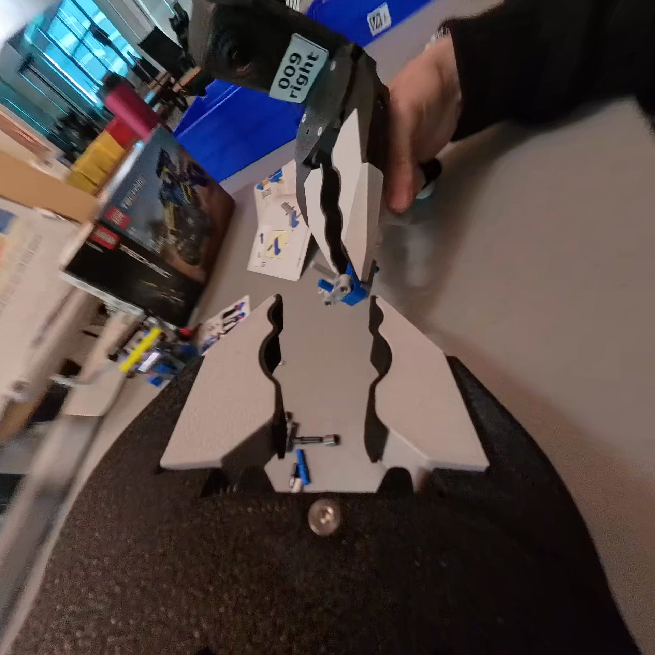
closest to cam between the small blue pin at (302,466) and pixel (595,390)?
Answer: pixel (595,390)
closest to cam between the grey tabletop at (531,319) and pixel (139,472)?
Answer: pixel (139,472)
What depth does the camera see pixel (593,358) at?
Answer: 14.3 cm
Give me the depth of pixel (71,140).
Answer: 182.4 cm
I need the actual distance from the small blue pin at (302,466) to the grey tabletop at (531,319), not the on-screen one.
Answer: 17.8 cm
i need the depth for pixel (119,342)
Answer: 29.7 cm
